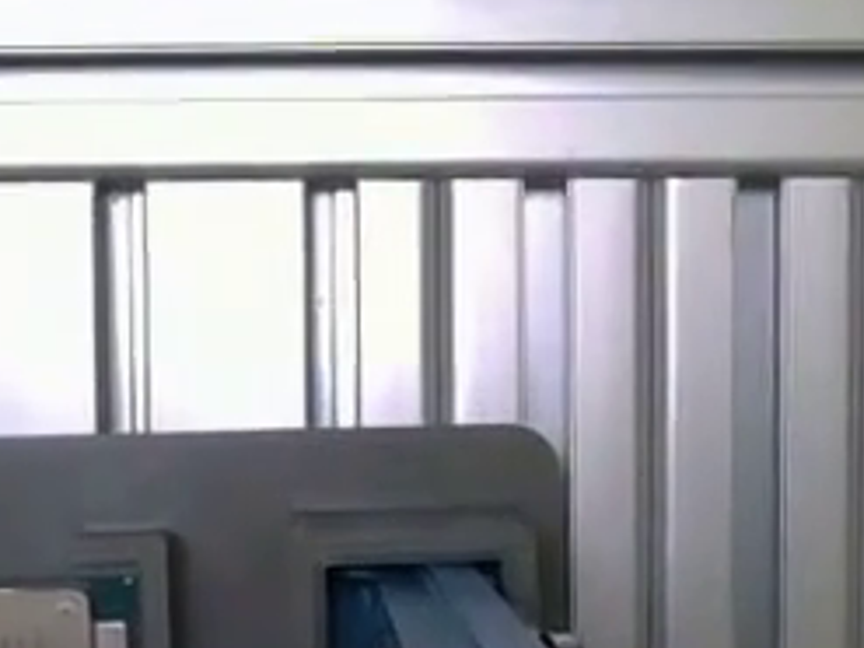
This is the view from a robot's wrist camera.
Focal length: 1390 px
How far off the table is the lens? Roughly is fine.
The lens's height over the table is 10 in.
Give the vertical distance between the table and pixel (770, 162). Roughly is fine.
Pixel (770, 162) is 0 in above the table.
